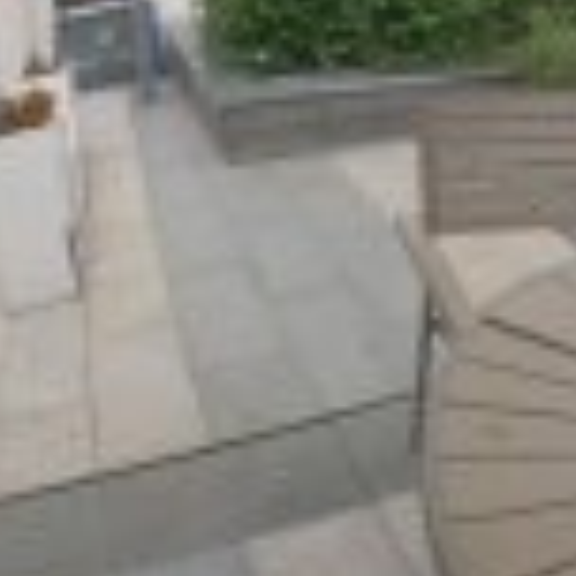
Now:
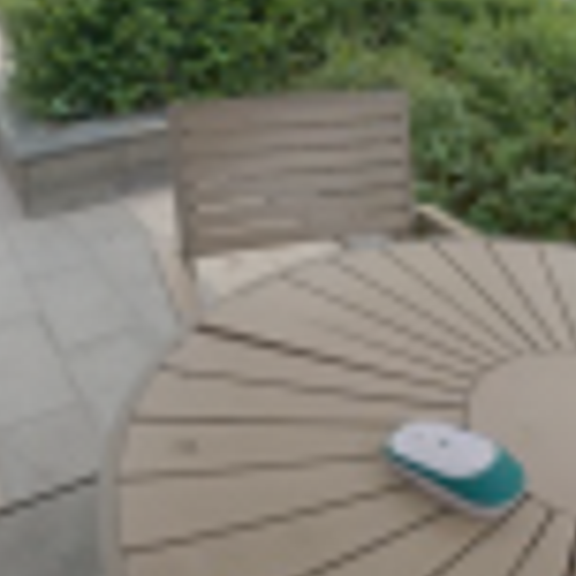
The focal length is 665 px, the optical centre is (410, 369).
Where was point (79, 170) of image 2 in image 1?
[282, 122]
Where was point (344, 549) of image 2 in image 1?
out of view
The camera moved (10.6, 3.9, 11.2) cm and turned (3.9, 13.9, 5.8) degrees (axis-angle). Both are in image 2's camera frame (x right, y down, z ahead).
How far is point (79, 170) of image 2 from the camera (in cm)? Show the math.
Match in image 1: (282, 122)
Lens distortion: too large to triangulate
Estimated depth: about 273.6 cm
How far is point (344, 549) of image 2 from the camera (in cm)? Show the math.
Match in image 1: out of view, so can't triangulate
Estimated depth: about 41.0 cm
